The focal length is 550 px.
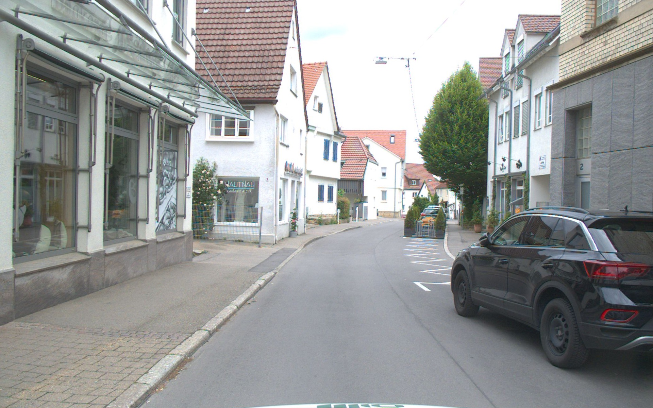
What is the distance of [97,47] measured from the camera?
790 centimetres

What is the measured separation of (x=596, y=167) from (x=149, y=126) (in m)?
8.71

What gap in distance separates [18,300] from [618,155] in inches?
384

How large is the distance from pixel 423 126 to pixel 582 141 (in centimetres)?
2666

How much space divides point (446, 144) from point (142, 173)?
26109 mm

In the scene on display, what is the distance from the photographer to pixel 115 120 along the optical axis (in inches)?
342

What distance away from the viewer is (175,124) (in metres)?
12.7

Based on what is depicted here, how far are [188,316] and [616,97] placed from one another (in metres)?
8.36

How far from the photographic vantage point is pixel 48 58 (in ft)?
22.0

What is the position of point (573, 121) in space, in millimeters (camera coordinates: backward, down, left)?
(-11853, -1639, -5219)

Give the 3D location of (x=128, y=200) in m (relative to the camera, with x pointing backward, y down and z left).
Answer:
(-10.52, -0.01, 3.89)

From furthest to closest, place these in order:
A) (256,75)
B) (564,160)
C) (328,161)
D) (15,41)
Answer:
1. (328,161)
2. (256,75)
3. (564,160)
4. (15,41)

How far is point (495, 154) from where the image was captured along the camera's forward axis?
104 ft

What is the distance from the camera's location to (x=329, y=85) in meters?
36.3

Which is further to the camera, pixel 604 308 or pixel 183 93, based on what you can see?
pixel 183 93

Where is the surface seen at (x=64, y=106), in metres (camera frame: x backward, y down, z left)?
(-8.21, -1.35, 4.00)

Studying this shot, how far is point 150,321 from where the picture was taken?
6843 millimetres

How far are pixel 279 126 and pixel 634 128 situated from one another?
12.8 metres

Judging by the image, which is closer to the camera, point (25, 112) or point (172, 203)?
point (25, 112)

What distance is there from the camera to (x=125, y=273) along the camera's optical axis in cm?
953

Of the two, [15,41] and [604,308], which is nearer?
[604,308]

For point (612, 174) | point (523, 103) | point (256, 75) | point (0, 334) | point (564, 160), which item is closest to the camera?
point (0, 334)

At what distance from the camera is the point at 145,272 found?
1041 cm
